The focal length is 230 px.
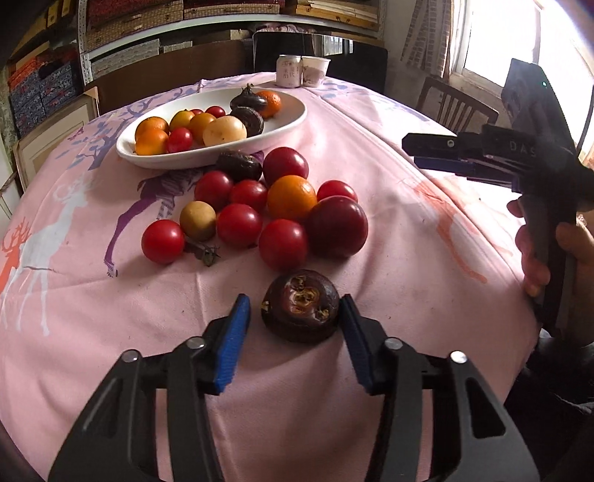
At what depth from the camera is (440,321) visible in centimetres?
11.7

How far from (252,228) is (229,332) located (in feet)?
0.239

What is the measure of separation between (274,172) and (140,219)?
0.123m

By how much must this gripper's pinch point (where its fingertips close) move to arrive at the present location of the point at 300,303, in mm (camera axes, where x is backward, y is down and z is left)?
(21, -6, -4)

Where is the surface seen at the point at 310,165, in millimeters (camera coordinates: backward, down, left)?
(-227, -82, -18)

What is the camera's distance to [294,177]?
6.16 inches

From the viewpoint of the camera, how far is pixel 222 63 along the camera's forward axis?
888mm

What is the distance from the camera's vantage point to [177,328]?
113 mm

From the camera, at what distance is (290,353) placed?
108mm

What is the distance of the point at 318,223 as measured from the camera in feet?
0.436

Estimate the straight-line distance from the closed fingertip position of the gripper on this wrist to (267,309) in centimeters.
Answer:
2.3

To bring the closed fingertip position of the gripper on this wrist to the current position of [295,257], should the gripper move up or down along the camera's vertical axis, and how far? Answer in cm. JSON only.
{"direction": "up", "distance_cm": 2.7}

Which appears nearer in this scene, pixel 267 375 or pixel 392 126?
pixel 267 375

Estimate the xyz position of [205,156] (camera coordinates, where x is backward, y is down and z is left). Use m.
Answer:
(-0.179, -0.077, 0.077)

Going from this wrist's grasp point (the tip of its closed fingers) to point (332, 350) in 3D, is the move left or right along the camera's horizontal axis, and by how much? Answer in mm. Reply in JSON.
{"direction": "right", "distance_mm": 20}

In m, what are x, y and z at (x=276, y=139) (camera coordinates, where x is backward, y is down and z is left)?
(-0.217, -0.107, 0.018)

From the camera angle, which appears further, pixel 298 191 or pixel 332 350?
pixel 298 191

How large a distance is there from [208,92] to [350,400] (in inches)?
17.86

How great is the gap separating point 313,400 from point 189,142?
247 millimetres

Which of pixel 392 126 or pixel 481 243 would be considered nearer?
pixel 481 243

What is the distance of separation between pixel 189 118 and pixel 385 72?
1635 mm

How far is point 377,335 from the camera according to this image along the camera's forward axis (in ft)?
0.271

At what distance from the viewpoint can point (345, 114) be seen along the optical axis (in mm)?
351

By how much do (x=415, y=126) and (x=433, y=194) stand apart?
229 mm

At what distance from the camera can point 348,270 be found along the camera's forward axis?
144 millimetres

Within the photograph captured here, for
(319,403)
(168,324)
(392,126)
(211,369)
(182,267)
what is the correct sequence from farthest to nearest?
(392,126) → (182,267) → (168,324) → (319,403) → (211,369)

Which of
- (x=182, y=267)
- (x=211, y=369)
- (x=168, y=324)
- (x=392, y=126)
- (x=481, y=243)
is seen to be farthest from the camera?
(x=392, y=126)
